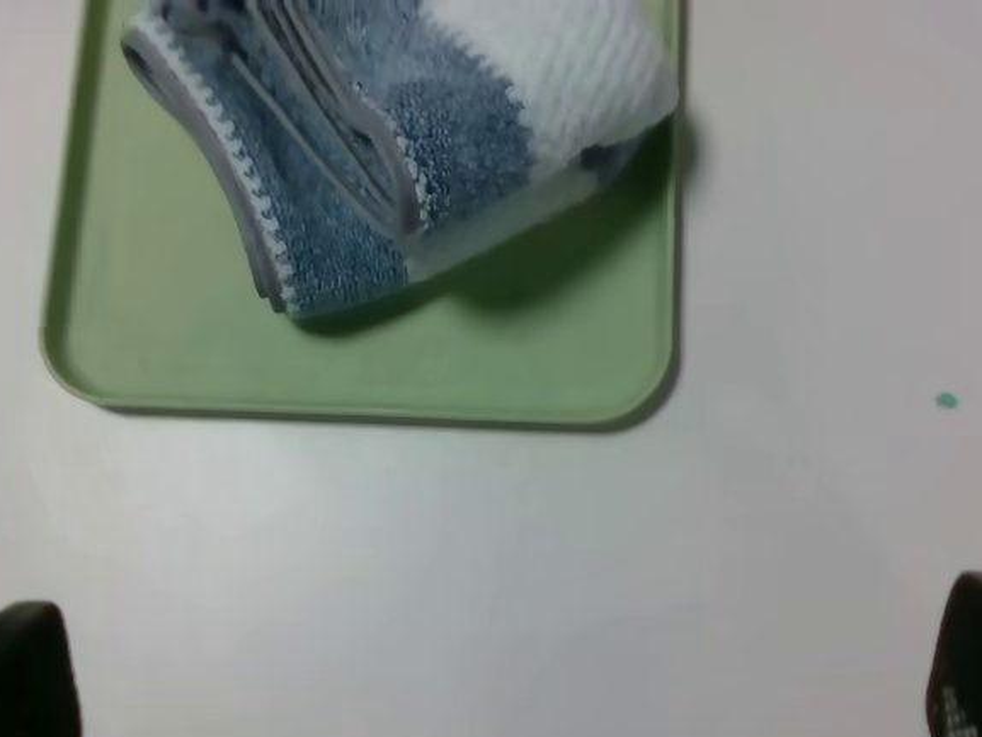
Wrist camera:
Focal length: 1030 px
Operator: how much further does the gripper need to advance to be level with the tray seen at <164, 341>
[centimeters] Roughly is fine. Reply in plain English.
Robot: The tray seen at <164, 341>: 31 centimetres.
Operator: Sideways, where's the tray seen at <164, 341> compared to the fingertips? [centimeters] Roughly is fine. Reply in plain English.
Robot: 13 centimetres to the left, approximately.
